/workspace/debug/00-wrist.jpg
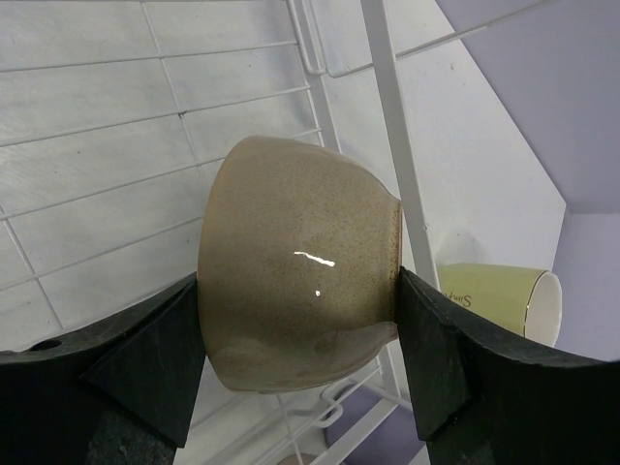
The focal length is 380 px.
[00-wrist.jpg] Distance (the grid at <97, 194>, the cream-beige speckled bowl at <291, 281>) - 144 mm
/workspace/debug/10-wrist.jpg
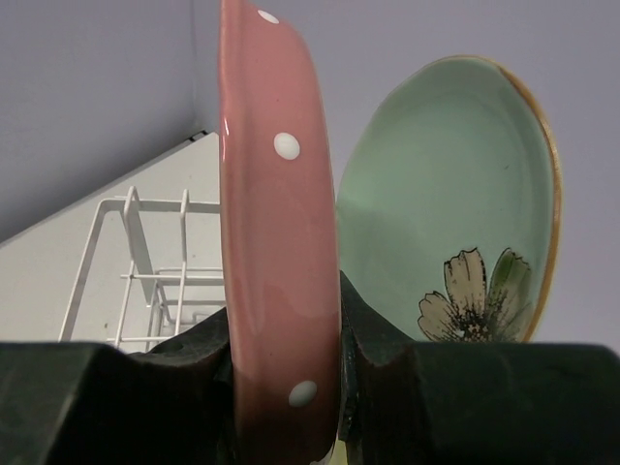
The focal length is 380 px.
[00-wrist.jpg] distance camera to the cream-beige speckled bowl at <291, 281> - 121 mm
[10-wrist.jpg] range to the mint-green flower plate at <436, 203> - 213 mm
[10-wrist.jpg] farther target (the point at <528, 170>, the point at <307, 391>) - The point at <528, 170>
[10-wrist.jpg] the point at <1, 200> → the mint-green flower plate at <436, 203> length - 566 mm
